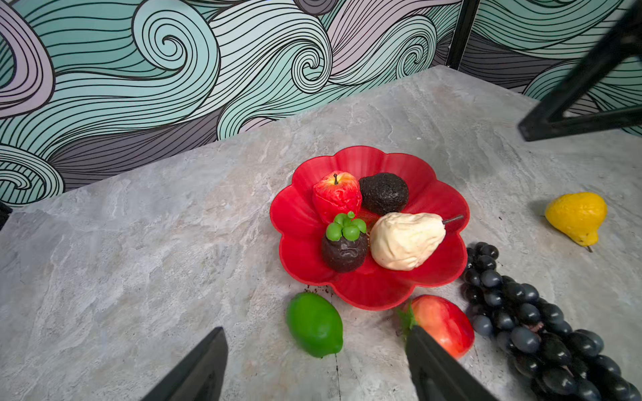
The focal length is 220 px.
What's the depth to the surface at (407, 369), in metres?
Close to 0.227 m.
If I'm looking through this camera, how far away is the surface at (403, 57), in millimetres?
About 660 mm.
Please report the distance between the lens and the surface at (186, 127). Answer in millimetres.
Looks like 524 mm.
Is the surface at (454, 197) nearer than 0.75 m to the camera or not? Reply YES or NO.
YES
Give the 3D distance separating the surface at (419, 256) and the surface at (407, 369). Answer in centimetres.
Roughly 10.7 cm in a straight line.
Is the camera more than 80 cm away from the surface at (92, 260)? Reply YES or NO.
NO
